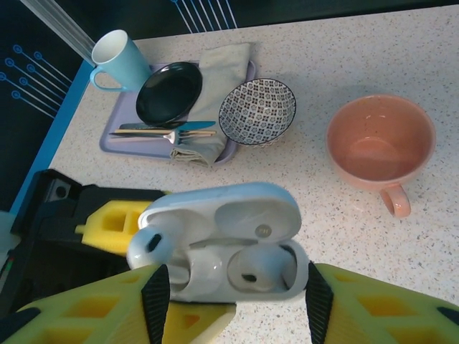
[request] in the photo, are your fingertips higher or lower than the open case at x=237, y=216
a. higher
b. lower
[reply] b. lower
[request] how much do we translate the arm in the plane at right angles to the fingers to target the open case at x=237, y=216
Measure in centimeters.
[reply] 0.1 cm to the right and 1.6 cm up
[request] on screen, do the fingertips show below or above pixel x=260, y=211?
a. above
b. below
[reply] b. below
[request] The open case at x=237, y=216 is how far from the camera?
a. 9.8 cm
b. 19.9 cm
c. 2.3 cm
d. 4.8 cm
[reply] a. 9.8 cm
